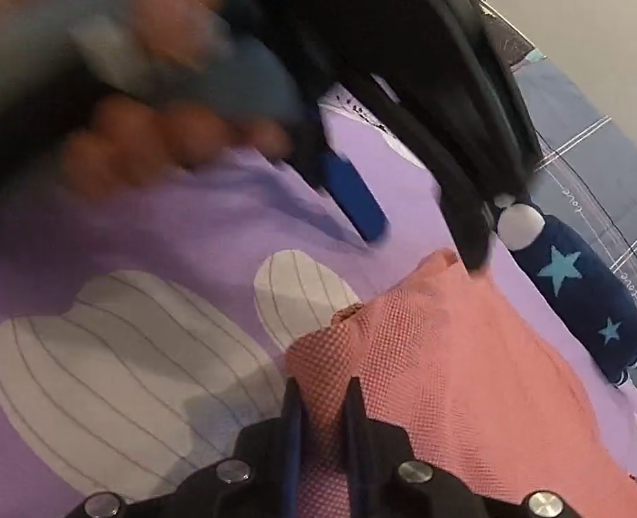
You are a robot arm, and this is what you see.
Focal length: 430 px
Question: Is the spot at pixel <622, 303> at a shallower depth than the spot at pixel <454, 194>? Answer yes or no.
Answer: No.

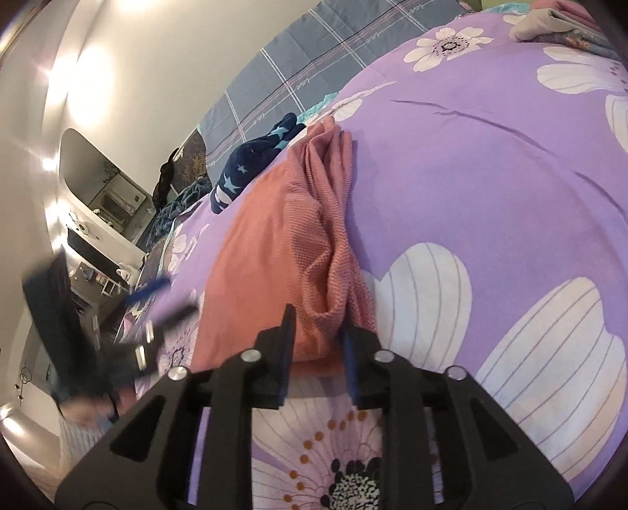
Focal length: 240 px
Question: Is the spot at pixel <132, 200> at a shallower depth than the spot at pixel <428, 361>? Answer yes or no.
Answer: No.

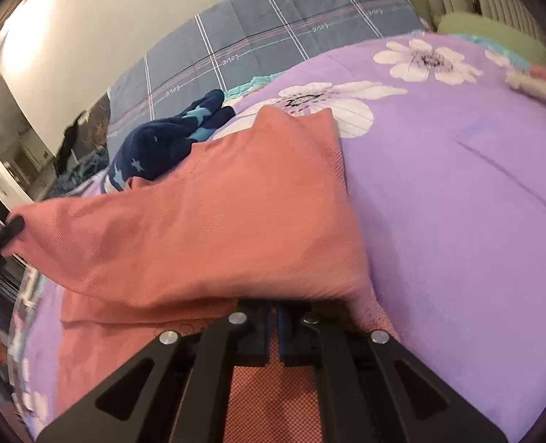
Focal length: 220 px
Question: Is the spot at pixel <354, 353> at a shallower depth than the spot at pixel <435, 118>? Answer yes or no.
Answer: Yes.

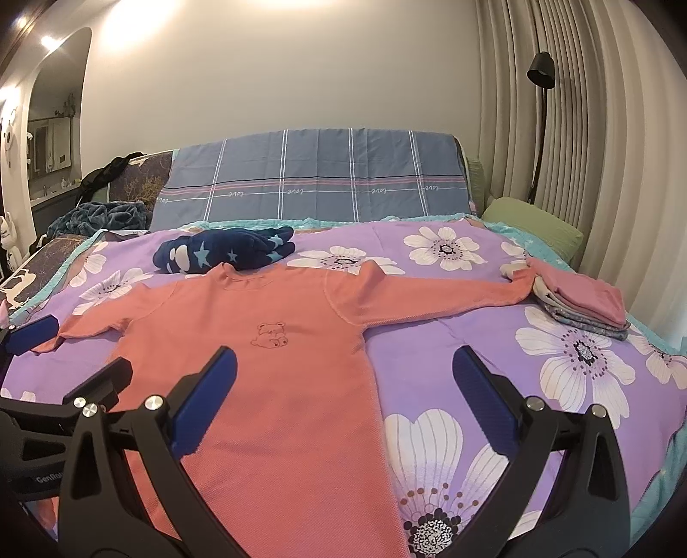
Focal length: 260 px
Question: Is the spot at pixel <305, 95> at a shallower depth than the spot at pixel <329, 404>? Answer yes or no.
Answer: No.

